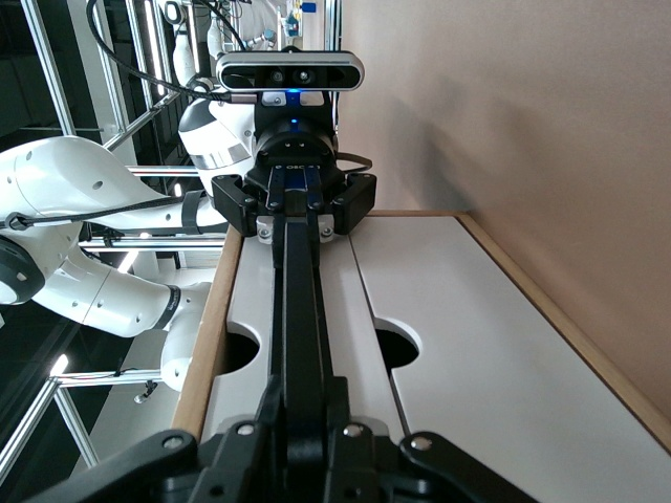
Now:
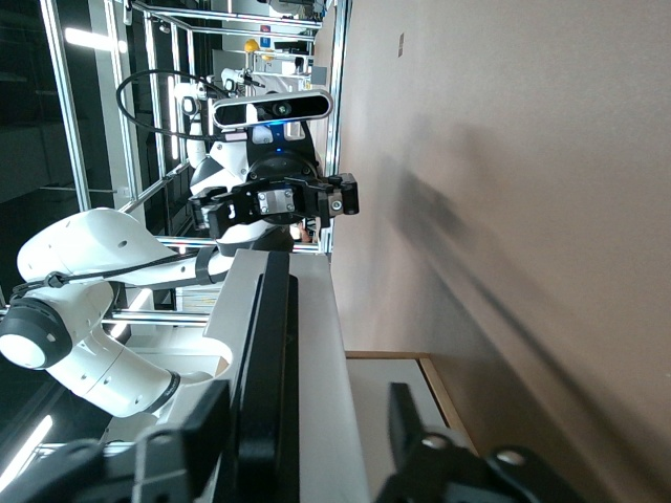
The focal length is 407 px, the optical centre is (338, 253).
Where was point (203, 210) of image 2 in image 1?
moved
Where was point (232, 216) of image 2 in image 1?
moved
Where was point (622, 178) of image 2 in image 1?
out of view
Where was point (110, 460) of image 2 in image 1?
on the gripper
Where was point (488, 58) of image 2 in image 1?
out of view
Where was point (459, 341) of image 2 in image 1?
[512, 175]
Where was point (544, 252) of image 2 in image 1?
out of view
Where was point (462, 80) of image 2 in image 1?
out of view
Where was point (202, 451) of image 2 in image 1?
on the gripper
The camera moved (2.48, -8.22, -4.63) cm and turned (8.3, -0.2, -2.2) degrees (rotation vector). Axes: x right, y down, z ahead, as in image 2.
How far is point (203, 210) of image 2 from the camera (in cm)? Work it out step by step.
Same point in image 1: it moved, so can't triangulate
Depth ≈ 34.3 cm
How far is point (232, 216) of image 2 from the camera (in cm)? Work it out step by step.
Same point in image 1: it moved, so can't triangulate
Depth ≈ 35.0 cm
